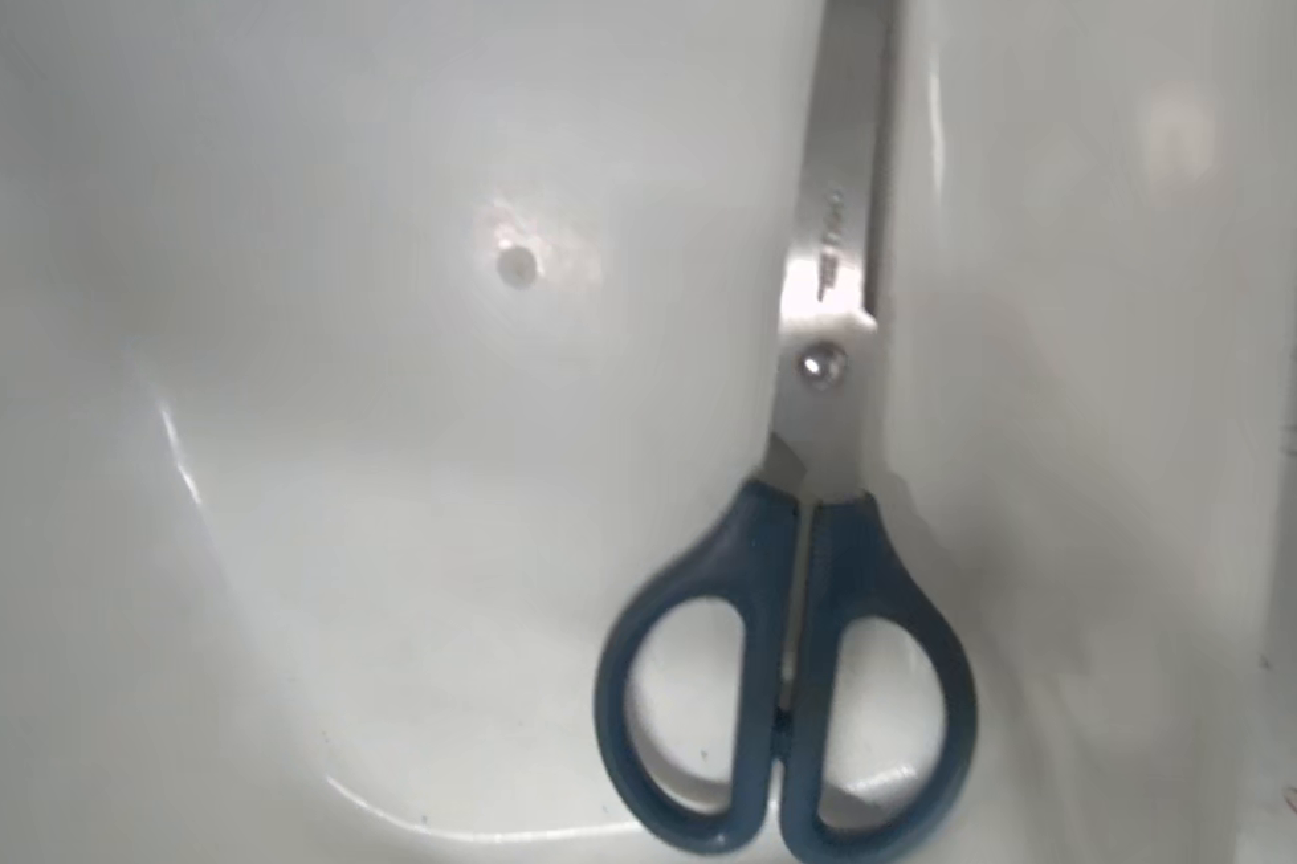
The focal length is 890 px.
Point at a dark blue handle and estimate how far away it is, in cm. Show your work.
Pixel: (738, 567)
Edges: (674, 845), (702, 537)
Size in pixels = √((702 − 674)² + (845 − 537)²) = 309 px
Physical size ≈ 5.1 cm
Depth = focal length × physical size / size in pixels = 890 × 5.1 / 309 = 14.7 cm
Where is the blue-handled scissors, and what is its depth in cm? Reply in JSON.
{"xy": [827, 583], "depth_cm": 14.9}
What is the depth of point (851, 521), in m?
0.15
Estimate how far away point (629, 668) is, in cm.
15.3
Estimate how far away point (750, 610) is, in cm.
14.8
